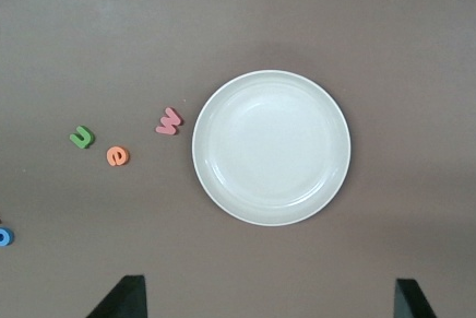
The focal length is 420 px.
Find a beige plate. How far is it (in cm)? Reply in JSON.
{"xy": [272, 149], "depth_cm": 55.1}
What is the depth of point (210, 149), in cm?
54.7
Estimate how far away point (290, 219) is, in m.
0.554
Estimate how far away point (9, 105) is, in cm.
55.8
